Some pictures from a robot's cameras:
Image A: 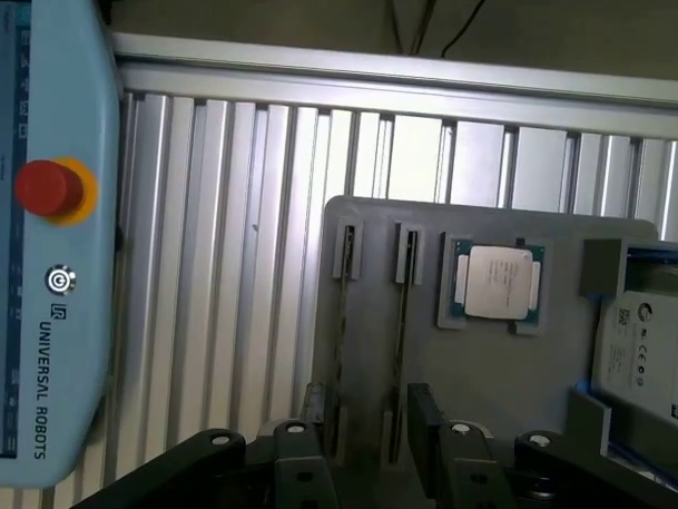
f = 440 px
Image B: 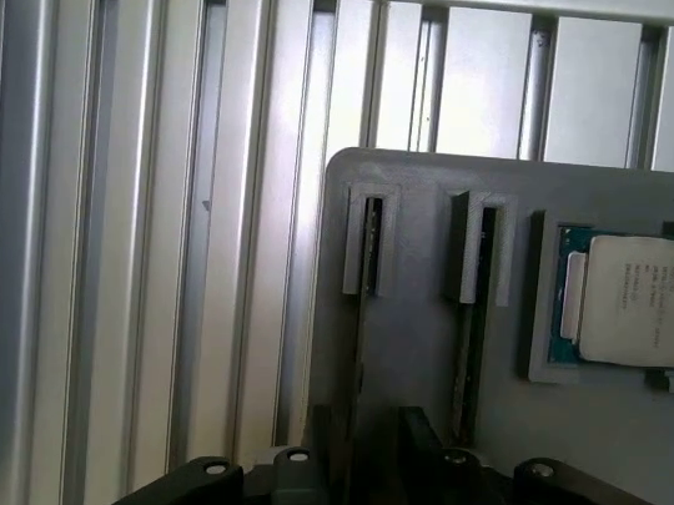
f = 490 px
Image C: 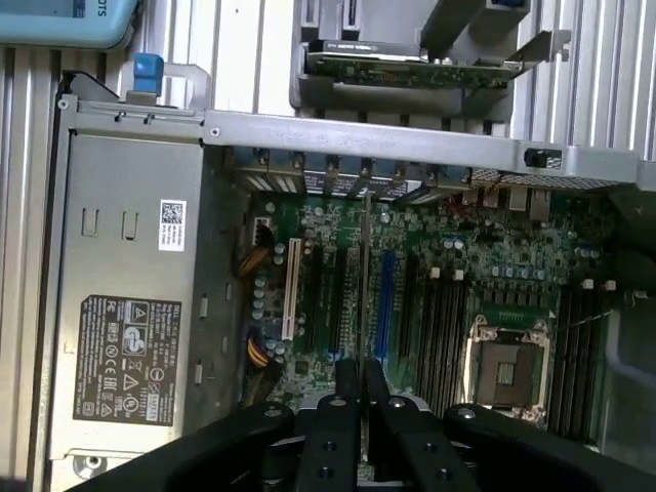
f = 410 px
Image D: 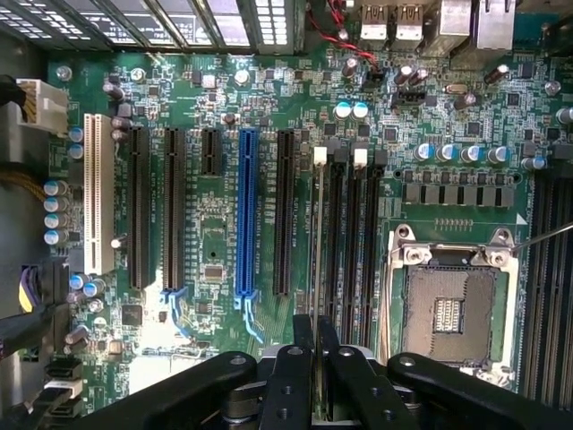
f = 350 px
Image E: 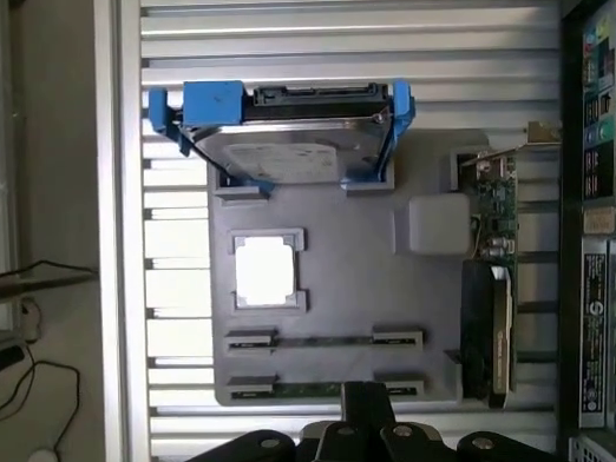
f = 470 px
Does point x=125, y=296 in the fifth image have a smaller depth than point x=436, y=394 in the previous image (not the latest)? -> No.
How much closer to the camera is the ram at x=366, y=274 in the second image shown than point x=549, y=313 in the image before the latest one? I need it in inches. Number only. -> 1.8
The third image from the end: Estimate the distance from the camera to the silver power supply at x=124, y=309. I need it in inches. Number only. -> 8.0
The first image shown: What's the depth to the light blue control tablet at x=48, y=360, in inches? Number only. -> 9.6
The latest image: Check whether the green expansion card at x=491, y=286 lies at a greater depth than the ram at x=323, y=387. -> No.
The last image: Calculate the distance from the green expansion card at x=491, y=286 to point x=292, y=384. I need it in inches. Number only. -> 6.6
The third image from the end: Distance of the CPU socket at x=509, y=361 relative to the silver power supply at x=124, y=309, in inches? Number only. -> 12.5
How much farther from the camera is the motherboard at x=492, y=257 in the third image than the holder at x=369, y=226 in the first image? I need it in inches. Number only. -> 3.4
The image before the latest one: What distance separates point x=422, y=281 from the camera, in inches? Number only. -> 7.8
